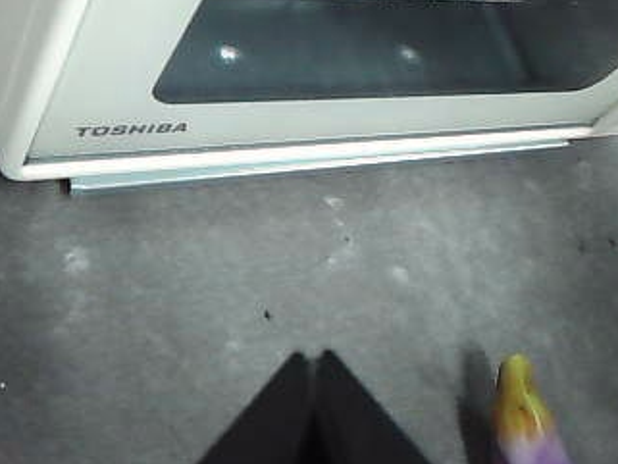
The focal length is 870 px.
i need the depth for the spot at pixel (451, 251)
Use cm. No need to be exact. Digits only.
43
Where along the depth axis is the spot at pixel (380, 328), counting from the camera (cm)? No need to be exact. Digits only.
39
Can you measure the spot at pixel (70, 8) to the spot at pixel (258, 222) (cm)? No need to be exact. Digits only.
16
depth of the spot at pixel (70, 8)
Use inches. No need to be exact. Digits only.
9
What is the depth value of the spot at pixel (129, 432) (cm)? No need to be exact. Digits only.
32
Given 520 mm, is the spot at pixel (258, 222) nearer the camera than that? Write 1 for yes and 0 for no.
1
